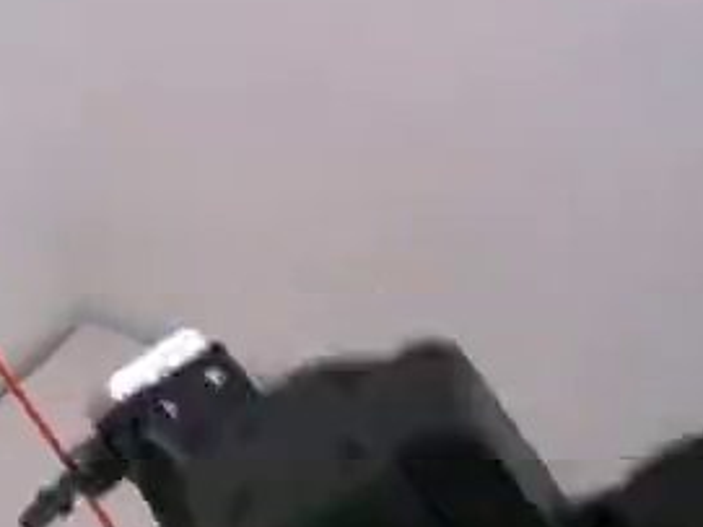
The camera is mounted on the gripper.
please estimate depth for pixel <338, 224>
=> 96.1 cm
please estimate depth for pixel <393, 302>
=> 97.8 cm
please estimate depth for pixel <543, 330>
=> 94.7 cm
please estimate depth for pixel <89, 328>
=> 105.8 cm
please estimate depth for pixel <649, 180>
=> 87.0 cm
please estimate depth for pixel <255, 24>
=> 90.8 cm
